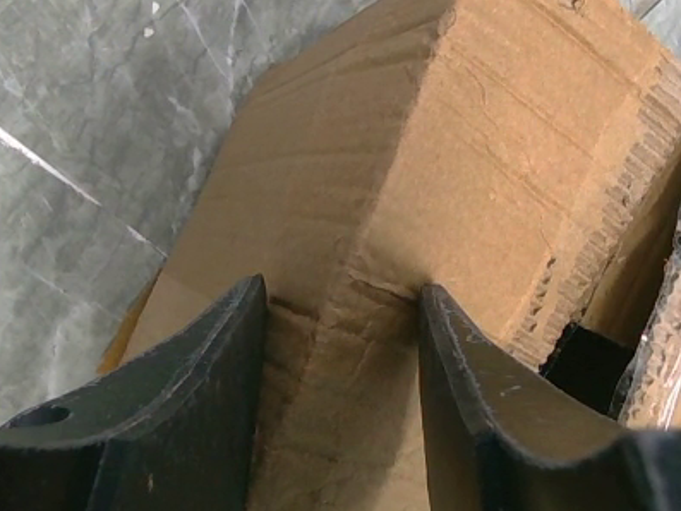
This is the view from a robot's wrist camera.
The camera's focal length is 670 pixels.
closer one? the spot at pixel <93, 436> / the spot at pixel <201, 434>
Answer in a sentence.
It looks like the spot at pixel <93, 436> is nearer.
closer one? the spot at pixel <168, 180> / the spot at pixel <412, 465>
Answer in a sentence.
It looks like the spot at pixel <412, 465> is nearer.
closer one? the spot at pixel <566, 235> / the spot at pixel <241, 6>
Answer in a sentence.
It looks like the spot at pixel <566, 235> is nearer.
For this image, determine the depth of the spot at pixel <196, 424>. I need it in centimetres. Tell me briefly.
Looks like 8.8 cm.
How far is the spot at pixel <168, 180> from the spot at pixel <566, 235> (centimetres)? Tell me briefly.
Around 18.6 cm, point to point.
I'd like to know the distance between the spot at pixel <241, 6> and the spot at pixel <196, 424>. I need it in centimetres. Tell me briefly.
approx 24.8 cm
